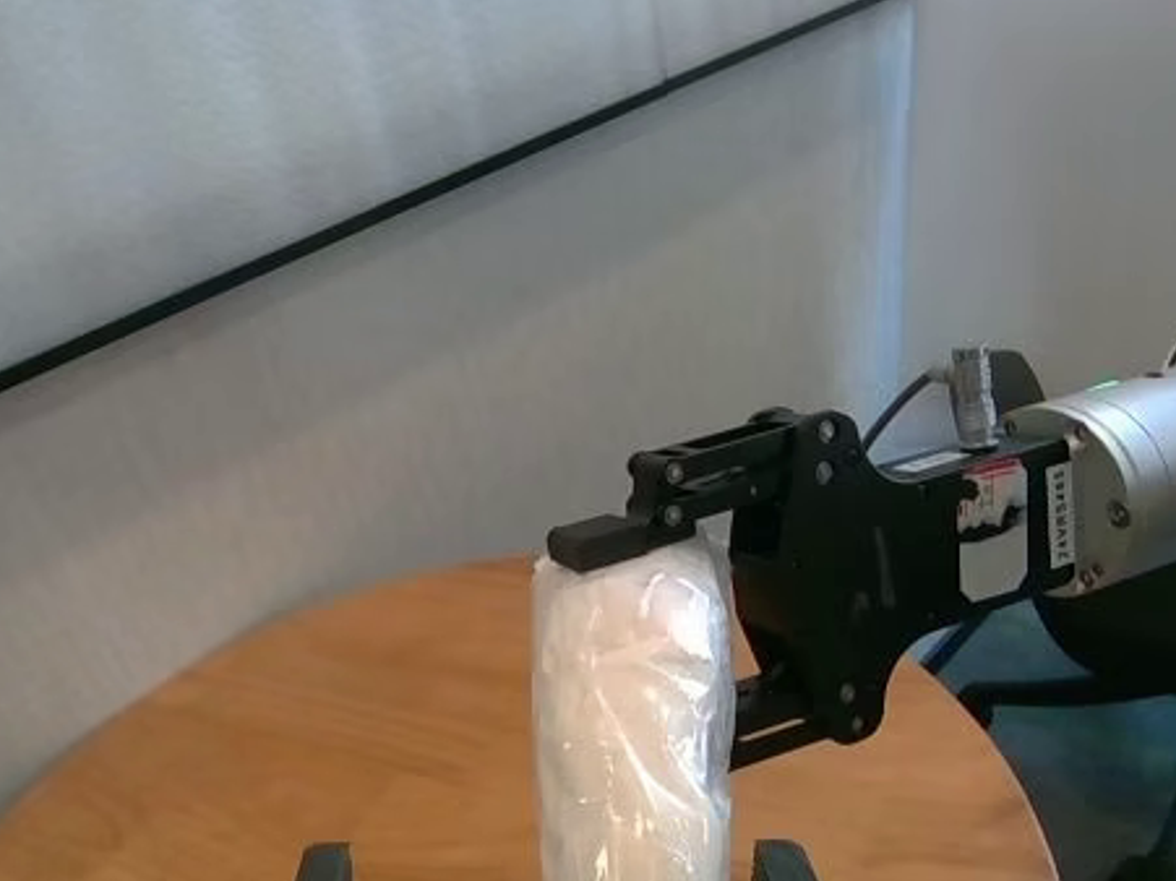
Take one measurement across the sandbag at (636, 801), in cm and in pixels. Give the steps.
Physical span: about 3.8 cm
Edges: (538, 801), (731, 801)
Span in the image = 731 - 538 = 193 px
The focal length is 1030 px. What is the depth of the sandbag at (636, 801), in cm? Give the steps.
Depth = focal length * physical span / span in the image = 1030 * 3.8 / 193 = 20.3 cm
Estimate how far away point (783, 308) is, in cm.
114.0
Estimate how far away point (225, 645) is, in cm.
76.7
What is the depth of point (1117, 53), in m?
1.018
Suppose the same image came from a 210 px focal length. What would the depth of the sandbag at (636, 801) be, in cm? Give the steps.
Depth = focal length * physical span / span in the image = 210 * 3.8 / 193 = 4.1 cm
